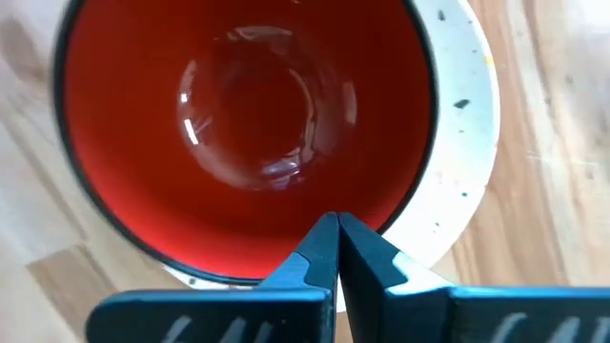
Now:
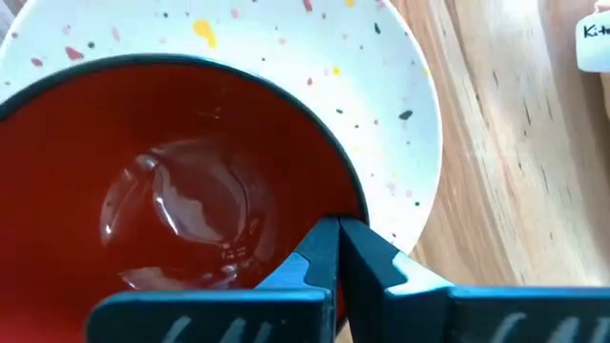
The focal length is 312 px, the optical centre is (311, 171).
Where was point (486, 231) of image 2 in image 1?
[545, 241]
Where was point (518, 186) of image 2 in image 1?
[585, 198]
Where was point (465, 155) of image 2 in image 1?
[529, 160]
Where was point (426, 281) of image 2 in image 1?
on the gripper
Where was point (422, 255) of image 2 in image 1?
[474, 258]
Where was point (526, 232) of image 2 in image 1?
[591, 248]
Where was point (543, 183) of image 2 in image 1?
out of view
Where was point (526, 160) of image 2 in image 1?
[597, 171]
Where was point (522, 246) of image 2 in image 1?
[585, 263]
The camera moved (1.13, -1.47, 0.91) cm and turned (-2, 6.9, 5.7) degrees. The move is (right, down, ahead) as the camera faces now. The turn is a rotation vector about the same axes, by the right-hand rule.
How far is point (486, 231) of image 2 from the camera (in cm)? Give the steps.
Match in image 1: (545, 241)
Lens distortion: small
Corrected for the turn = (545, 241) rotated by (2, -6.9, -5.7) degrees = (494, 205)
Disparity in y = 205 - 231 = -26 px
Pixels from centre = 205 - 171 = 34 px
Depth = (focal length · move down - pixels from centre · move ahead) / disparity = (312 · (-1.47) - 34 · 0.91) / (-26) = (-458.64 - 30.94) / (-26) = -489.58 / (-26) = 18.8 cm
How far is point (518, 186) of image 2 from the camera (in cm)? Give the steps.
Match in image 1: (585, 198)
Lens distortion: small
Corrected for the turn = (585, 198) rotated by (2, -6.9, -5.7) degrees = (525, 162)
Disparity in y = 162 - 186 = -24 px
Pixels from centre = 162 - 171 = -9 px
Depth = (focal length · move down - pixels from centre · move ahead) / disparity = (312 · (-1.47) - (-9) · 0.91) / (-24) = (-458.64 - (-8.19)) / (-24) = -450.45 / (-24) = 18.8 cm
